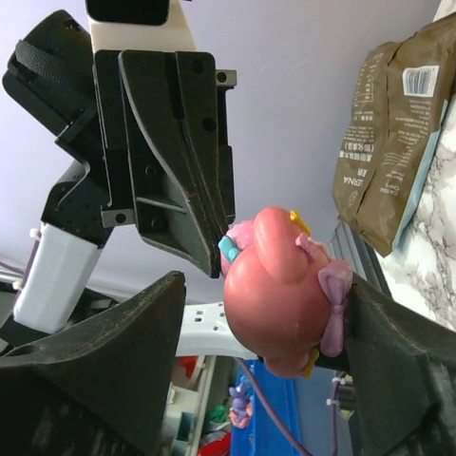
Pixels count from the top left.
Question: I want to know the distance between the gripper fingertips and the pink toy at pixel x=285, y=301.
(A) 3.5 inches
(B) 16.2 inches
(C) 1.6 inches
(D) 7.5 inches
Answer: (C) 1.6 inches

